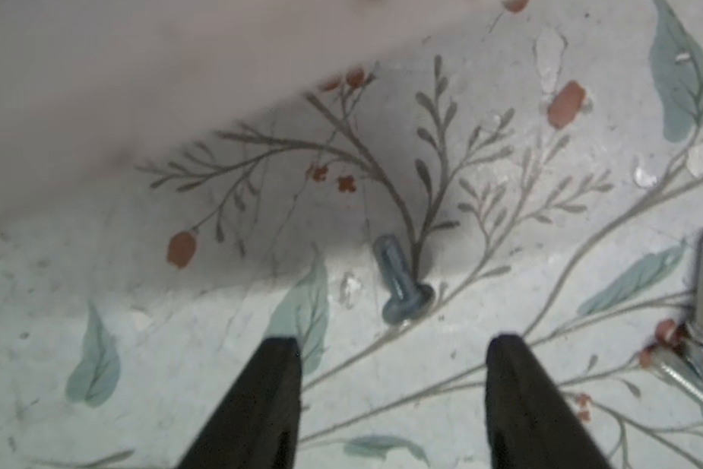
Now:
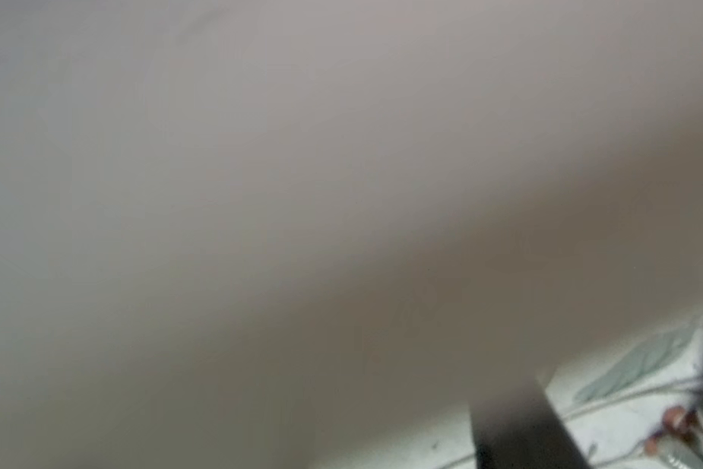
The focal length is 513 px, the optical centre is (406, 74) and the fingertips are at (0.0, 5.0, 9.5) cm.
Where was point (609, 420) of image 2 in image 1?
[608, 332]
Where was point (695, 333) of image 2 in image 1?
[685, 251]
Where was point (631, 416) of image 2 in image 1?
[628, 329]
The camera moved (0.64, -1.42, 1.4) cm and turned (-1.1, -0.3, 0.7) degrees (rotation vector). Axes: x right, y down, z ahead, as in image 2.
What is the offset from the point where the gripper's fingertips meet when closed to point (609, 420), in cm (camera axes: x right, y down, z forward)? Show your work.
Match in image 1: (608, 332)
Lens distortion: small
With the camera's turn undone = (608, 332) rotated by (1.1, 0.3, -0.7) degrees = (612, 318)
Parallax in y = 318 − 420 = -102 px
Pixels from centre = 318 − 74 = 244 px
Depth = (focal length × move down − pixels from centre × move ahead) / parallax = (513 × (-1.42) − 244 × 1.4) / (-102) = (-728.46 − 341.6) / (-102) = -1070.06 / (-102) = 10.5 cm
Right of the camera ≈ 4.2 cm
Down from the camera ≈ 6.7 cm
Offset = (right, down, depth) − fingertips = (4.2, 6.7, 10.5) − (0.0, 5.0, 9.5) = (4.2, 1.7, 1.0) cm
If I closed now, would that point be between the fingertips? no
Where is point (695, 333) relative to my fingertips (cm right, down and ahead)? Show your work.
Match in image 1: (685, 251)
Lens distortion: small
With the camera's turn undone = (685, 251) rotated by (1.1, 0.3, -0.7) degrees = (689, 237)
Parallax in y = 237 − 333 = -96 px
Pixels from centre = 237 − 74 = 163 px
Depth = (focal length × move down − pixels from centre × move ahead) / parallax = (513 × (-1.42) − 163 × 1.4) / (-96) = (-728.46 − 228.2) / (-96) = -956.66 / (-96) = 10.0 cm
Right of the camera ≈ 5.7 cm
Down from the camera ≈ 4.7 cm
Offset = (right, down, depth) − fingertips = (5.7, 4.7, 10.0) − (0.0, 5.0, 9.5) = (5.7, -0.3, 0.5) cm
If I closed now, would that point be between the fingertips? no
